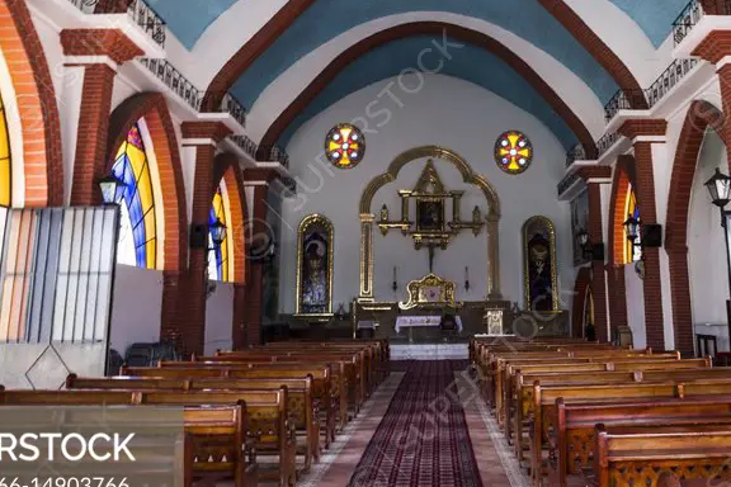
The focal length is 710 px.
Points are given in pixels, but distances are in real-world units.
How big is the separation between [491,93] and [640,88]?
10389 millimetres

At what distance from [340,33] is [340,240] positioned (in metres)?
7.00

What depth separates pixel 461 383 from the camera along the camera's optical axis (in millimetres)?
13972

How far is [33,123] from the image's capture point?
375 inches

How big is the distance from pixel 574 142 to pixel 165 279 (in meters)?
13.3

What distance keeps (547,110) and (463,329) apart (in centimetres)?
734

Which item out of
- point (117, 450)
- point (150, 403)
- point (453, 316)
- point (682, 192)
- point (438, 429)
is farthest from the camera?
point (453, 316)

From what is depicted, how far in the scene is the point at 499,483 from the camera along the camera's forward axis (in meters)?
6.18

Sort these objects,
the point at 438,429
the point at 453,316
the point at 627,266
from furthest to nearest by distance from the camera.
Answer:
the point at 453,316
the point at 627,266
the point at 438,429

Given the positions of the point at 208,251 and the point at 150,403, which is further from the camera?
the point at 208,251

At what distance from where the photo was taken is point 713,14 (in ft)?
29.5

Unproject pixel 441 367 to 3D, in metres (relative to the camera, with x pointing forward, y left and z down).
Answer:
(17.48, -1.88, 2.97)

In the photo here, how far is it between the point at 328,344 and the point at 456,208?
9.66 metres

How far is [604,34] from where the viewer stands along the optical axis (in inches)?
543

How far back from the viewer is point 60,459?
153 inches

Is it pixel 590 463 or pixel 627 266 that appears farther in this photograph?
pixel 627 266

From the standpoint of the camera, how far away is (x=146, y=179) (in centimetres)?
1370

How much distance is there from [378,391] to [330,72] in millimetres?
9713

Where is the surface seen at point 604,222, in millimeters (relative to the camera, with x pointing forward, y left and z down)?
(17232, -6007, -514)

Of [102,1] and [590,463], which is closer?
[590,463]

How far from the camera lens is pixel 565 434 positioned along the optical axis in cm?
438

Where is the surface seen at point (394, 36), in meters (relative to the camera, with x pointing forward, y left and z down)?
(19.84, -0.83, -5.92)

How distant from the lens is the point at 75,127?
10.1 meters
